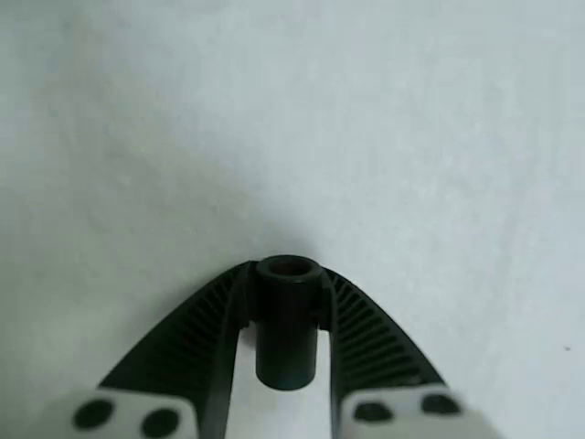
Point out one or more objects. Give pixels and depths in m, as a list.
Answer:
- black cylindrical plastic sleeve [286, 324]: 0.118 m

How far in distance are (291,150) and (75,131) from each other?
0.205ft

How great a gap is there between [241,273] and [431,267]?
59mm

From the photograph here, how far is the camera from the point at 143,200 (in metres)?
0.123

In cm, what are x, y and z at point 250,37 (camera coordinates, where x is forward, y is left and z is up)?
(11.9, 1.4, 5.2)

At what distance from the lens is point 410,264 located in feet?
0.423

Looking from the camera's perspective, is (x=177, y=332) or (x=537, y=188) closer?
(x=177, y=332)

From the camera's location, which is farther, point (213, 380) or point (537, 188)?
point (537, 188)

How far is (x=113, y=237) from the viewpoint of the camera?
12.4 cm

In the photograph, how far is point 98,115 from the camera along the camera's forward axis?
0.119 metres

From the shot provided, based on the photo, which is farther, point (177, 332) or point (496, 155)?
point (496, 155)

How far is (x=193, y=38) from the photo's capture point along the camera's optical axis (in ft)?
0.389

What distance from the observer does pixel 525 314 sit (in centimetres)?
13.2

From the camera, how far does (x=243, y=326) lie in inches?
4.54

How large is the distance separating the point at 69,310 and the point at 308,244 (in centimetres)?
7.5

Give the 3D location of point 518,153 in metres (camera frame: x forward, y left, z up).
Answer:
(0.126, -0.067, 0.020)

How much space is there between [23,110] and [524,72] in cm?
14.7

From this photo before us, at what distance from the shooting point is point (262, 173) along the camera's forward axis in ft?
0.406
